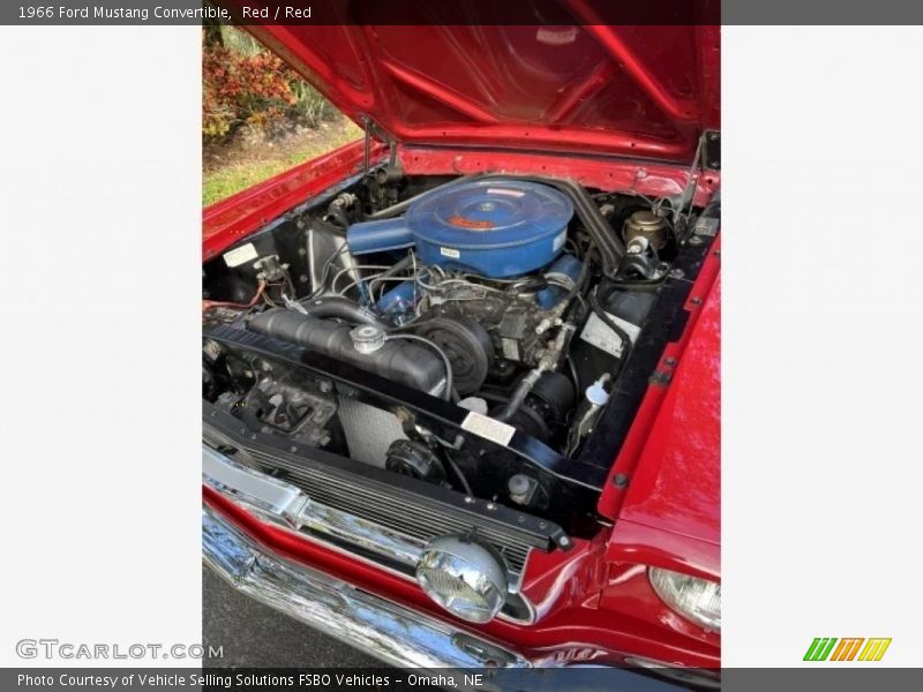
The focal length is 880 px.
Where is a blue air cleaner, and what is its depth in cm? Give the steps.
Location: (475, 228)
Edges: (346, 235), (568, 222)
Apparent span = √((568 - 346)² + (235 - 222)²) = 222 px
Actual span ≈ 48.8 cm
Distance = focal length · actual span / apparent span = 880 · 48.8 / 222 = 193.4 cm
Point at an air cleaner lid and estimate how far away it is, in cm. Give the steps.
Location: (490, 213)
Edges: (407, 219), (572, 209)
Apparent span = √((572 - 407)² + (219 - 209)²) = 165 px
Actual span ≈ 37.1 cm
Distance = focal length · actual span / apparent span = 880 · 37.1 / 165 = 197.9 cm
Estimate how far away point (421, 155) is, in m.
2.41
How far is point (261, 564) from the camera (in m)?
1.58
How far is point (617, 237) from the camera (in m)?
1.99
